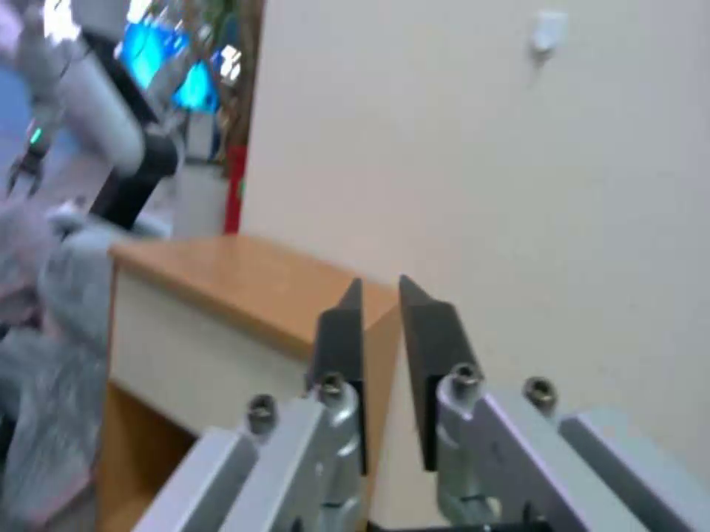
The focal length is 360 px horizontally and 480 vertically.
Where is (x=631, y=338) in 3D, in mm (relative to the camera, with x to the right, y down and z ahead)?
(464, 90, 600)

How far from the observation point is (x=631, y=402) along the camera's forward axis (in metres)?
0.610

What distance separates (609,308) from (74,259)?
127.0cm

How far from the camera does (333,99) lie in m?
0.752

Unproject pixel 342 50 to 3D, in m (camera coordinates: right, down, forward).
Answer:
(-0.028, -0.333, 0.734)

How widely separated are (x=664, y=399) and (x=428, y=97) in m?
0.561

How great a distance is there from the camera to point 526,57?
613 mm

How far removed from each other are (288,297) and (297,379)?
0.419ft

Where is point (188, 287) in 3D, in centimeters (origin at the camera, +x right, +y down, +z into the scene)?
(-22.7, 2.0, 48.4)

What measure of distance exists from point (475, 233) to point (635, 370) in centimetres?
31.6

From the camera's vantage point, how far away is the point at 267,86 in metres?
0.808

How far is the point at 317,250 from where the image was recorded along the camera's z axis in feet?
2.613

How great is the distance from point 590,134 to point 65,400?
1.118 metres

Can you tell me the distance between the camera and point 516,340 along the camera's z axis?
0.667m

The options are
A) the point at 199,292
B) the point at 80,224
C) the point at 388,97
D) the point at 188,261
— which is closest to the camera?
the point at 199,292

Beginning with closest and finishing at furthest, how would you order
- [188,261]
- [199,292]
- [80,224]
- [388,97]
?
[199,292] → [188,261] → [388,97] → [80,224]

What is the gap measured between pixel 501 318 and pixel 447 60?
37.2 centimetres

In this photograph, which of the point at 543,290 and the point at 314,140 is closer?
the point at 543,290

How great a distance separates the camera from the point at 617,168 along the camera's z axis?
582 mm

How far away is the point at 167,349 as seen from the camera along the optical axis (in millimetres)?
523

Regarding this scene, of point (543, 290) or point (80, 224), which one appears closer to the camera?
point (543, 290)

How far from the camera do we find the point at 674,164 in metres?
0.554
